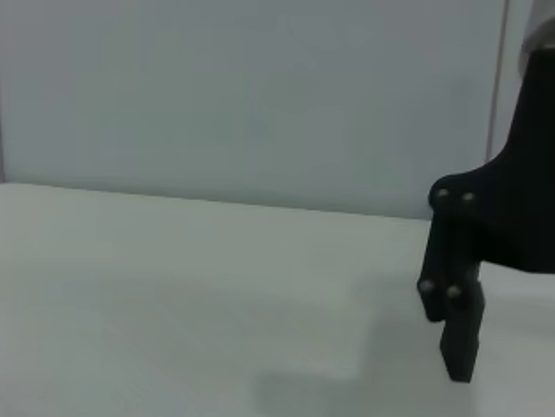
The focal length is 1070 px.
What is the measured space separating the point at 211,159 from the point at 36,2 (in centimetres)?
18.3

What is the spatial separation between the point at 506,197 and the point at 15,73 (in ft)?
1.77

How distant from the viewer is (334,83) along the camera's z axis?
2.746ft

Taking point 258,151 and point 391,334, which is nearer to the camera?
point 391,334

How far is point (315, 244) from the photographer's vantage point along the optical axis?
0.80 metres

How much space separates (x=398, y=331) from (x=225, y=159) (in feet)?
0.87

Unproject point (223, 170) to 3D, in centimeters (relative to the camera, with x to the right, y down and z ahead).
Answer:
(-4.4, -3.1, 87.1)

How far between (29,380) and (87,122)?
341 mm

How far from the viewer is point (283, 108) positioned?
848mm

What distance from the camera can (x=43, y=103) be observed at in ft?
2.85

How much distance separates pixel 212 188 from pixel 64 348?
294 millimetres

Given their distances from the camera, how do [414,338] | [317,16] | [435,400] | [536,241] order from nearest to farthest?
[536,241], [435,400], [414,338], [317,16]

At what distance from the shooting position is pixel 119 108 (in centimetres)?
86.3

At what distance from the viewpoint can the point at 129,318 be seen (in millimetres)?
654

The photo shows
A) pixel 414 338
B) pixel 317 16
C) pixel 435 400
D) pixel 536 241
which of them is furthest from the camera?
pixel 317 16

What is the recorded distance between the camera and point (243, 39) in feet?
2.73

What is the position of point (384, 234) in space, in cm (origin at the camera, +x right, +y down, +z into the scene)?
(8.1, 2.0, 82.4)

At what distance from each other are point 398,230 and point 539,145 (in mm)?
411

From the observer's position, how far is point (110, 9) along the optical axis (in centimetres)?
83.7

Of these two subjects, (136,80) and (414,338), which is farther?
(136,80)

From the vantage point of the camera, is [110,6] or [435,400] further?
[110,6]

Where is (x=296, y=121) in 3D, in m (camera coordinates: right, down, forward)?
(0.014, -0.068, 0.851)

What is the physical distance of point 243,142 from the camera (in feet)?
2.83
